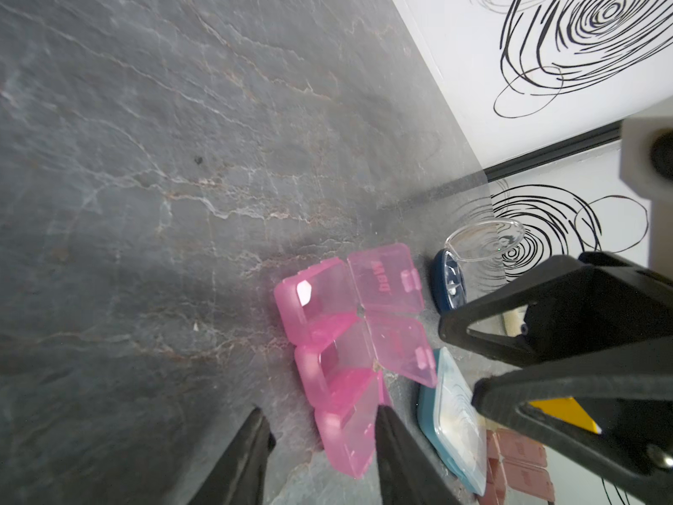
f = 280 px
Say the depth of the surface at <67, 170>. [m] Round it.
0.08 m

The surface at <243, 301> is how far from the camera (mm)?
116 mm

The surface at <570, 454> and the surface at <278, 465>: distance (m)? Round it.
0.12 m

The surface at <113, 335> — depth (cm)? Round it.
8 cm

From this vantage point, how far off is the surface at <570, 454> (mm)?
120 mm

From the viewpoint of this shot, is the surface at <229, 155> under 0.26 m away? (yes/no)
Yes

